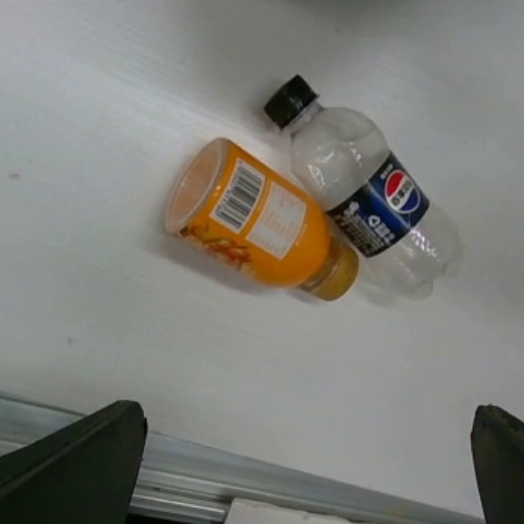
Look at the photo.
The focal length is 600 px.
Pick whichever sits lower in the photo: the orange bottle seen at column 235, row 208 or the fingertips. The fingertips
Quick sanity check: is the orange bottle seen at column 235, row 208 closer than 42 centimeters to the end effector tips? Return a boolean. True
